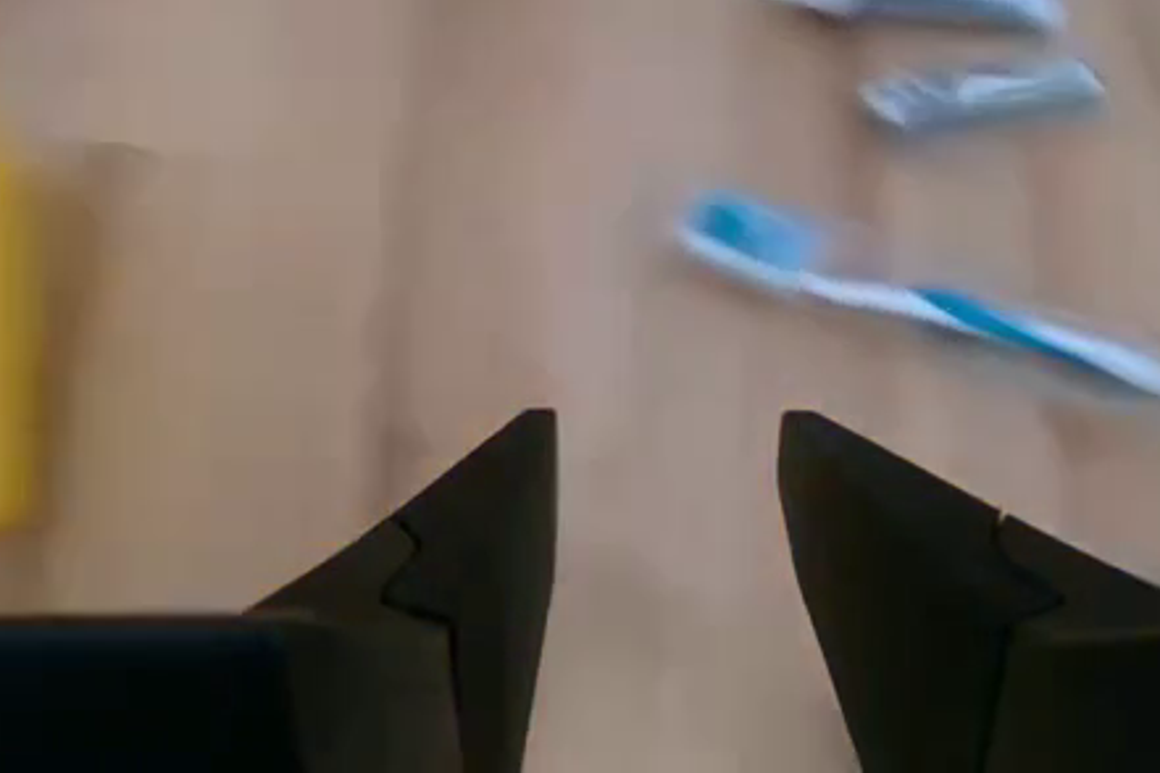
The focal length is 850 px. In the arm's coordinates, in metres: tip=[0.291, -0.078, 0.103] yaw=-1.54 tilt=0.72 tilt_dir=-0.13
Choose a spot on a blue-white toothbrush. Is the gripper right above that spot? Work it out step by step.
Blue-white toothbrush: at (743, 237)
Where the gripper would land: (576, 539)
Offset right in the image: about 0.041 m
Offset up in the image: about 0.076 m
Image right, in the arm's axes = (cos(yaw), sin(yaw)) = (cos(-1.54), sin(-1.54)) = (0.031, -1.000)
Image up, in the arm's axes = (-sin(yaw), cos(yaw)) = (1.000, 0.031)
Move = offset right * image right + offset up * image up = 0.041 * (0.031, -1.000) + 0.076 * (1.000, 0.031) = (0.077, -0.039) m
Target = tip + move = (0.291, -0.078) + (0.077, -0.039) = (0.368, -0.117) m
Distance to move = sqrt(0.077^2 + (-0.039)^2) = 0.086 m
Lined up (within 0.02 m)? 0.086 >= 0.02, so no
